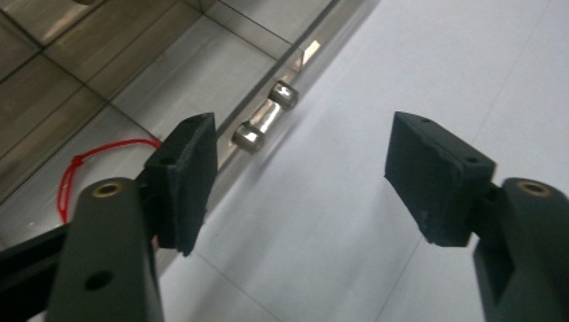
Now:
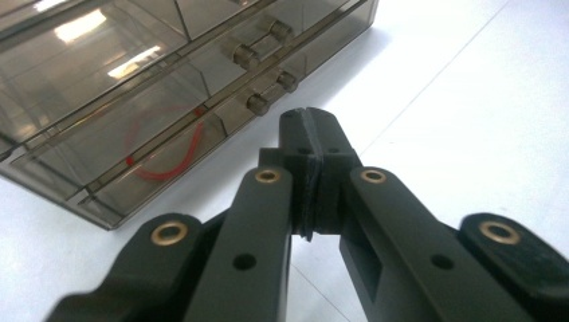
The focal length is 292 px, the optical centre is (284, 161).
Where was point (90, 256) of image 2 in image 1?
out of view
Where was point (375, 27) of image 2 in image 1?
out of view
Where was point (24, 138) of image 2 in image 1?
out of view
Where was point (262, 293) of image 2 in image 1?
on the gripper
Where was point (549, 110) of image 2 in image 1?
[481, 30]
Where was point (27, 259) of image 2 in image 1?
out of view
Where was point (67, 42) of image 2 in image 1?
out of view
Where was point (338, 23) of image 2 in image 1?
out of view
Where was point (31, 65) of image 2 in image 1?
out of view
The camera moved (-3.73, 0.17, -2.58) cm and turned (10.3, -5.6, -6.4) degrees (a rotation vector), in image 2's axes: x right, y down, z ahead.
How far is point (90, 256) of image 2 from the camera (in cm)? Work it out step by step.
In image 1: out of view, so can't triangulate
Depth by eye ≈ 14.9 cm
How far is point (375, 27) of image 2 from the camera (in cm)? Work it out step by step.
In image 1: out of view, so can't triangulate
Depth by eye ≈ 23.1 cm
